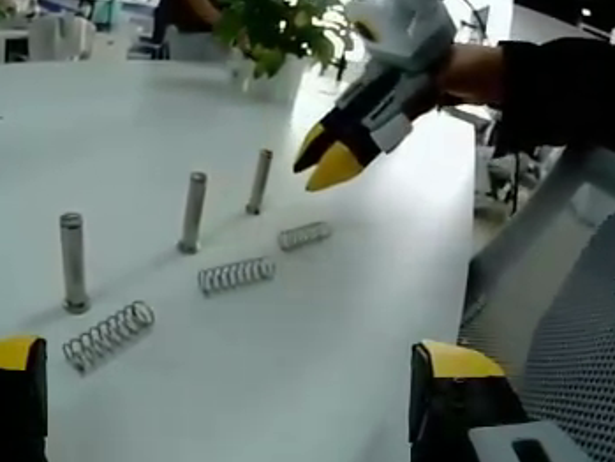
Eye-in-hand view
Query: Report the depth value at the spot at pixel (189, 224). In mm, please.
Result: about 250 millimetres
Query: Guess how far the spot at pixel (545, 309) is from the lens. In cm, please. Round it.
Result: about 23 centimetres
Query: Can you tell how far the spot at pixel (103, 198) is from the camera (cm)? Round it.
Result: about 29 centimetres
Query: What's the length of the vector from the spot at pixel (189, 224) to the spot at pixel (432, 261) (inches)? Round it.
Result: about 9 inches
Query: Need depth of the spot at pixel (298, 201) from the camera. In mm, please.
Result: about 391 millimetres
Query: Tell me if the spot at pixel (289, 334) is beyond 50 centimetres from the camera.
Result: no
